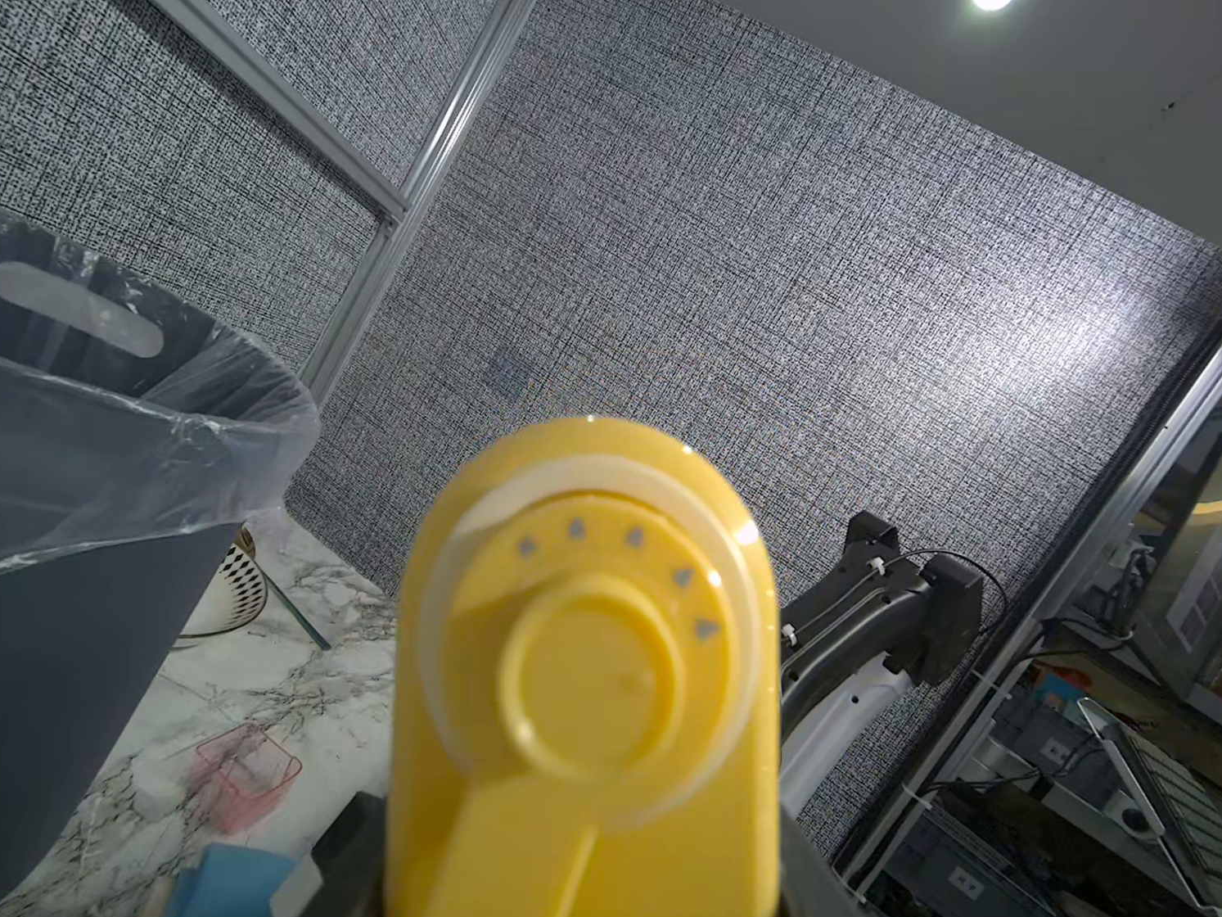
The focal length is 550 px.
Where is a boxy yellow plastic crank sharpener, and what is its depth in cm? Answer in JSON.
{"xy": [587, 701], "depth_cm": 6.0}
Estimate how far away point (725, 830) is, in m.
0.064
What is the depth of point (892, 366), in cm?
70.4
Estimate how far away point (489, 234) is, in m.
0.827
